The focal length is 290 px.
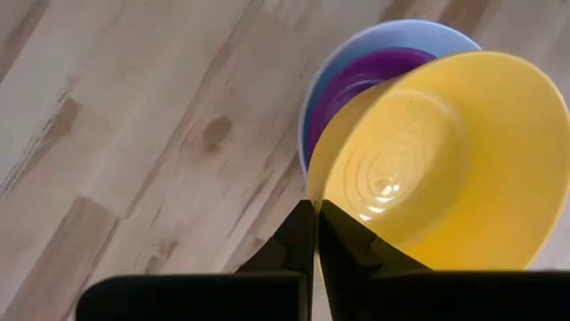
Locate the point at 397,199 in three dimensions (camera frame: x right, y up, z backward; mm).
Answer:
(60, -21, -158)

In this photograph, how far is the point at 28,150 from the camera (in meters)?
0.227

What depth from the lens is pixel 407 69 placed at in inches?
7.93

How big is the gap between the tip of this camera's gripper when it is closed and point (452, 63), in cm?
8.1

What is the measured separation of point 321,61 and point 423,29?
83 mm

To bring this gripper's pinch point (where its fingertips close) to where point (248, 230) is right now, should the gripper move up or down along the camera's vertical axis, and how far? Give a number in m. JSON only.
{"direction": "down", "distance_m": 0.042}

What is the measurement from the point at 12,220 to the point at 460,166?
0.326 metres

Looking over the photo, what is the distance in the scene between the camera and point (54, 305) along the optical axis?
23.8 cm

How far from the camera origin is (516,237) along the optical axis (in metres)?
0.137

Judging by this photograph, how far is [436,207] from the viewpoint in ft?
0.524

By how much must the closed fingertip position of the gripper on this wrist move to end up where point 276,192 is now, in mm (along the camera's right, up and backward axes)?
(-21, -9, -144)

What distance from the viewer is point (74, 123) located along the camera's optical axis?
229mm

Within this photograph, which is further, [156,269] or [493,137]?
[156,269]

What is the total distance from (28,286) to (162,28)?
23.7 centimetres

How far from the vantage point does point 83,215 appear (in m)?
0.235

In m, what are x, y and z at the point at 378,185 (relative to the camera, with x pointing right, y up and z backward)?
(0.048, -0.013, -0.154)

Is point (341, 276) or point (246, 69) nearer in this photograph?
point (341, 276)

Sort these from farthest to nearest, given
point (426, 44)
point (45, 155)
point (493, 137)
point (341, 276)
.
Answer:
1. point (45, 155)
2. point (426, 44)
3. point (493, 137)
4. point (341, 276)

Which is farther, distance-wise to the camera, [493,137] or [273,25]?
[273,25]

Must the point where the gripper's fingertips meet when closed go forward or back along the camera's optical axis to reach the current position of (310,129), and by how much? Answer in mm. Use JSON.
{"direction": "forward", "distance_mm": 83}

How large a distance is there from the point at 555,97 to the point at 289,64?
0.581ft

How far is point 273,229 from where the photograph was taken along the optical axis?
25.5 centimetres

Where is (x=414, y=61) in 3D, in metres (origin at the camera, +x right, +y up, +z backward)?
(0.088, 0.069, -0.201)

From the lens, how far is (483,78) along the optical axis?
0.399ft

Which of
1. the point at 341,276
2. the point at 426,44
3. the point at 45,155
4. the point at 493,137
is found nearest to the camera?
the point at 341,276

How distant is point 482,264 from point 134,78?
0.266m

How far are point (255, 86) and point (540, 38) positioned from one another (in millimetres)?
272
